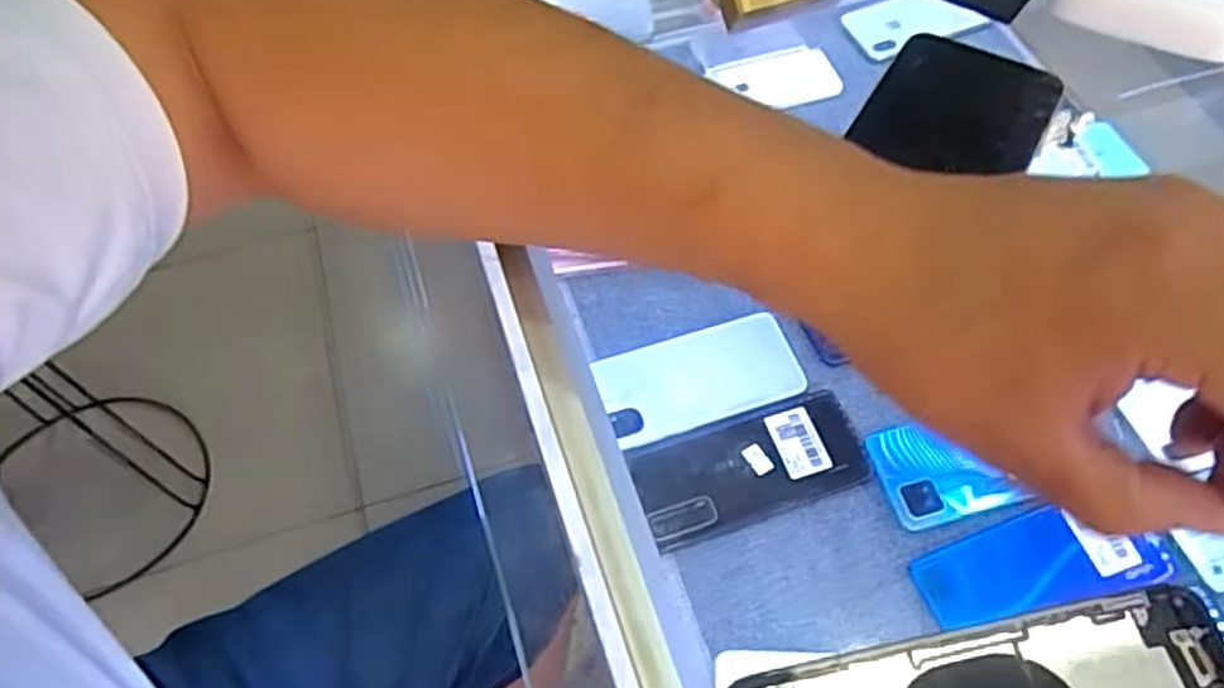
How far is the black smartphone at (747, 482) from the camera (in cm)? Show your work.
Opposite edges: (640, 504), (854, 428)
True span parallel to the image plane ≈ 15.2 cm
Span in the image = √((854 − 640)² + (504 − 428)²) = 227 px
Focal length ≈ 820 px
Depth = focal length × true span ÷ span in the image = 820 × 15.2 ÷ 227 = 54.9 cm
